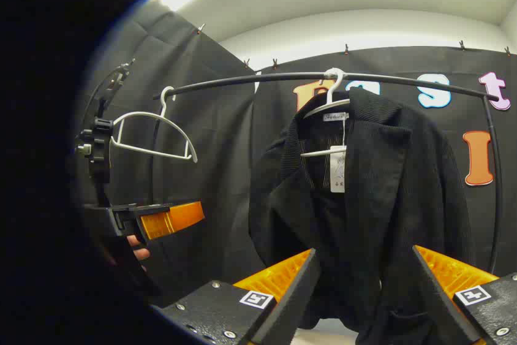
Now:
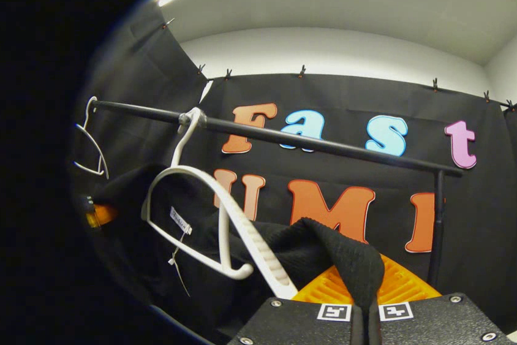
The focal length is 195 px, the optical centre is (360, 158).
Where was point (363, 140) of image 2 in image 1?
[416, 94]
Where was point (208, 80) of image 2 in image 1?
[256, 71]
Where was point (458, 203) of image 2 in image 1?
[502, 139]
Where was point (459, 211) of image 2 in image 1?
[504, 146]
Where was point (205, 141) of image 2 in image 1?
[273, 121]
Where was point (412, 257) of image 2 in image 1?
[475, 188]
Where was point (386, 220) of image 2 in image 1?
[448, 156]
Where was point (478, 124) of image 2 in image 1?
[506, 74]
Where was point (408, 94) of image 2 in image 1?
[442, 55]
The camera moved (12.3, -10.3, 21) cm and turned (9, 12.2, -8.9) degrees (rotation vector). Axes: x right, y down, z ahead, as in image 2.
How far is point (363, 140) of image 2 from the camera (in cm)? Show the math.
In image 1: (416, 94)
Lens distortion: too large to triangulate
Estimated depth ≈ 92.1 cm
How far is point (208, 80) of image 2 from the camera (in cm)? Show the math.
In image 1: (256, 71)
Lens distortion: too large to triangulate
Estimated depth ≈ 102.2 cm
